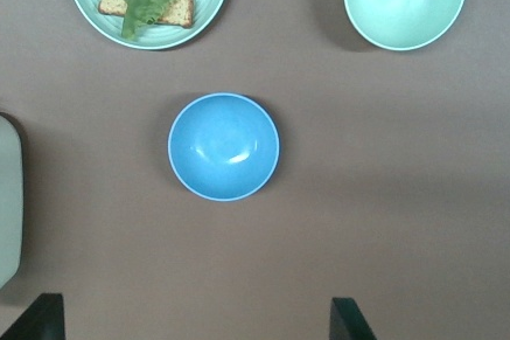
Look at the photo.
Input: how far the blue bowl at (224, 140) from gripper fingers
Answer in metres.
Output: The gap is 0.439 metres.
